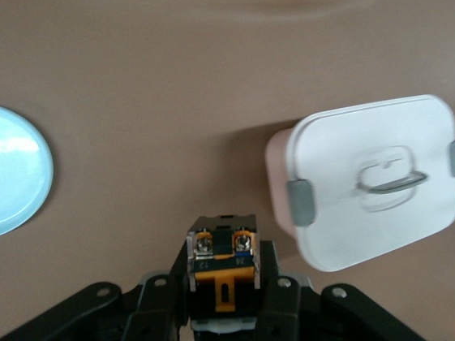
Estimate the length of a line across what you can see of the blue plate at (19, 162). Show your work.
True span ≈ 15.3 cm
Edges: (19, 116), (19, 225)
Span in pixels = 225 - 116 = 109 px
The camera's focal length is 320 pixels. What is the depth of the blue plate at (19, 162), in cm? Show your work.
Distance from the camera = focal length * true span / span in pixels = 320 * 15.3 / 109 = 44.9 cm
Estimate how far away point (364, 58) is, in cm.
65.9
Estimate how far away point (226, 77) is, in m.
0.556
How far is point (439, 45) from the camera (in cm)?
73.5
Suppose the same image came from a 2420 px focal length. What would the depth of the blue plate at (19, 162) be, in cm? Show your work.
Distance from the camera = focal length * true span / span in pixels = 2420 * 15.3 / 109 = 339.7 cm
